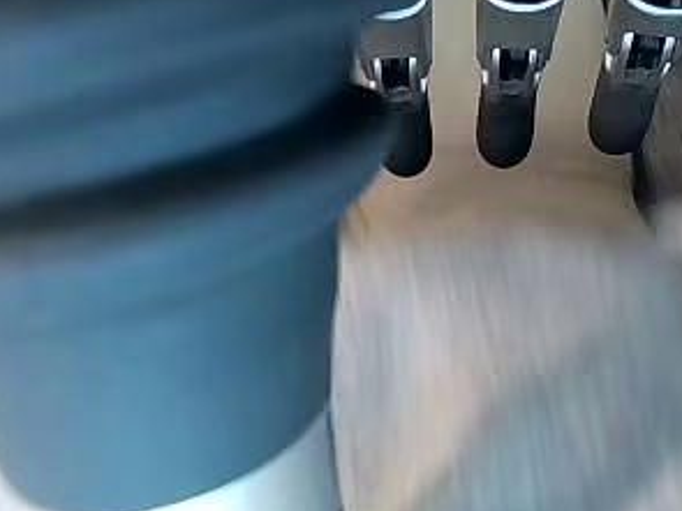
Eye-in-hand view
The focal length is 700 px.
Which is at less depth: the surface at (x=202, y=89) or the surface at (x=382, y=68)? That would be the surface at (x=202, y=89).
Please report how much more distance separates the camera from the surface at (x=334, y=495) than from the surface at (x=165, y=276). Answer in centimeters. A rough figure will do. It's 2 centimeters deeper.
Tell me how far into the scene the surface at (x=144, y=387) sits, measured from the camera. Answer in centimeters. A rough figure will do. Around 6 centimeters.
